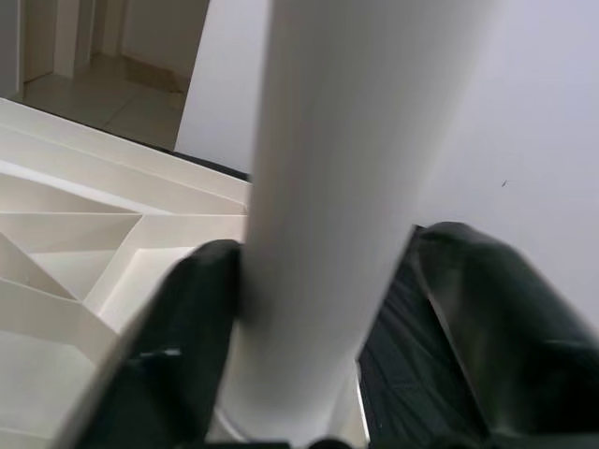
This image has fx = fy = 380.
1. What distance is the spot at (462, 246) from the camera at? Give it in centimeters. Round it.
Roughly 8 centimeters.
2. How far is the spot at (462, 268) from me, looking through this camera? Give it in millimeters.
Approximately 77 millimeters.
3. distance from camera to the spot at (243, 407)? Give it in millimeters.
About 98 millimeters.
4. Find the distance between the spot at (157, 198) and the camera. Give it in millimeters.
The camera is 300 millimeters from the spot at (157, 198).
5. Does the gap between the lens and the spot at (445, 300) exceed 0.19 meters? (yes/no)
no
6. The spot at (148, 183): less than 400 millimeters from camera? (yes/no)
yes
